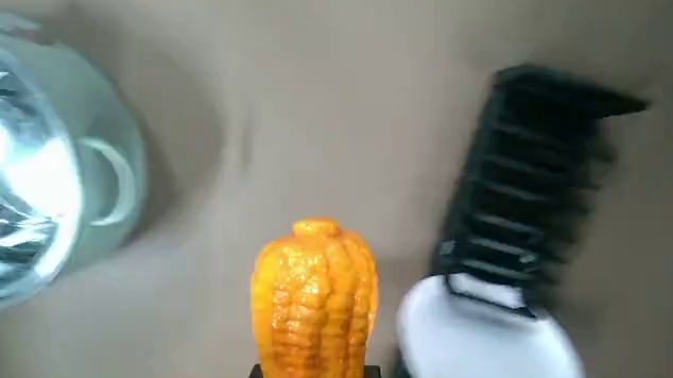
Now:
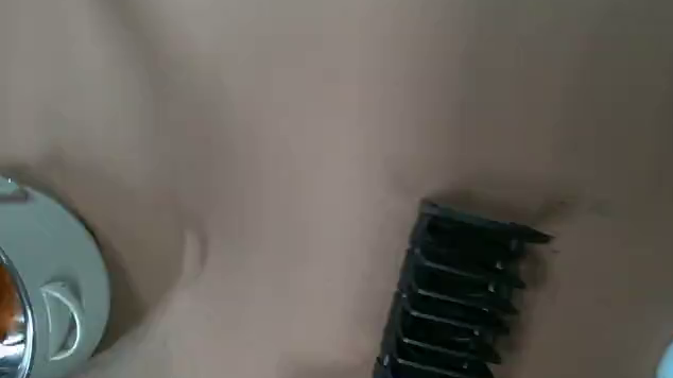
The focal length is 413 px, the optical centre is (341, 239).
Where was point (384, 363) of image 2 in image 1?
[447, 251]
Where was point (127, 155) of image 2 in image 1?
[165, 6]
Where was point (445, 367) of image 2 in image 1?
[510, 253]
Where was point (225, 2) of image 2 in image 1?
out of view
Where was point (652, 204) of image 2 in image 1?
out of view
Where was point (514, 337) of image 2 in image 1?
[575, 228]
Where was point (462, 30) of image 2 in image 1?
out of view
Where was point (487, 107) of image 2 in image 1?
out of view
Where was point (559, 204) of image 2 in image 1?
[642, 82]
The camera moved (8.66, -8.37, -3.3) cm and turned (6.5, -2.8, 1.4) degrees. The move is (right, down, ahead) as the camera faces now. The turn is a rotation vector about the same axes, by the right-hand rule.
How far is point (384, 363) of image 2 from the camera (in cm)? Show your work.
Same point in image 1: (447, 251)
Lens distortion: small
Corrected for the turn = (447, 251) rotated by (-6.5, 2.8, -1.4) degrees = (471, 296)
Disparity in x = 471 − 384 = 87 px
Pixels from centre = 471 − 341 = 130 px
Depth = (focal length × move right − pixels from centre × move ahead) ÷ disparity = (413 × 8.66 − 130 × (-3.3)) ÷ 87 = (3576.58 − (-429)) ÷ 87 = 4005.58 ÷ 87 = 46.0 cm
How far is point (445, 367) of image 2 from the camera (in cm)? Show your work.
Same point in image 1: (510, 253)
Lens distortion: small
Corrected for the turn = (510, 253) rotated by (-6.5, 2.8, -1.4) degrees = (537, 297)
Disparity in x = 537 − 445 = 92 px
Pixels from centre = 537 − 341 = 196 px
Depth = (focal length × move right − pixels from centre × move ahead) ÷ disparity = (413 × 8.66 − 196 × (-3.3)) ÷ 92 = (3576.58 − (-646.8)) ÷ 92 = 4223.38 ÷ 92 = 45.9 cm
